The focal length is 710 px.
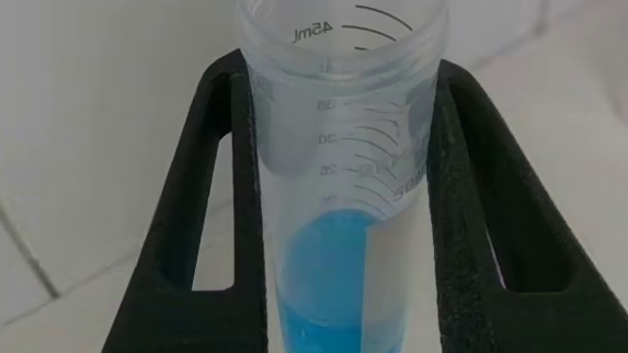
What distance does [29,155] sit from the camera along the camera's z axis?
1.152ft

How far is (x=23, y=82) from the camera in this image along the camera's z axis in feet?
1.057

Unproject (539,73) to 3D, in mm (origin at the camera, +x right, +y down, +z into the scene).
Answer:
(174, -80, 549)

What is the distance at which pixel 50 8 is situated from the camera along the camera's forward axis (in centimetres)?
30.4

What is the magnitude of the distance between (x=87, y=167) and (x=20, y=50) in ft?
0.285

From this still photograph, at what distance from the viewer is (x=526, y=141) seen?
0.514 metres

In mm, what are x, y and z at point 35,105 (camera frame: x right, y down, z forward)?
(-135, -34, 334)

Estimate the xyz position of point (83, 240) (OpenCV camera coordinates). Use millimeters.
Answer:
(-136, 37, 416)

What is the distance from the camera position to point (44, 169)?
1.192 ft

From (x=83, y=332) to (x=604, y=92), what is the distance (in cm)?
39.9

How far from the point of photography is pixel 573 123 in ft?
1.702

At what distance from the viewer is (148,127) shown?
384mm

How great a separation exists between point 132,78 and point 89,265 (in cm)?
13.9

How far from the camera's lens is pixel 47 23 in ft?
1.013

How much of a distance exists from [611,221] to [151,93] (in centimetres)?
29.8

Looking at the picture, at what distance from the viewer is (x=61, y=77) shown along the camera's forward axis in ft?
1.089
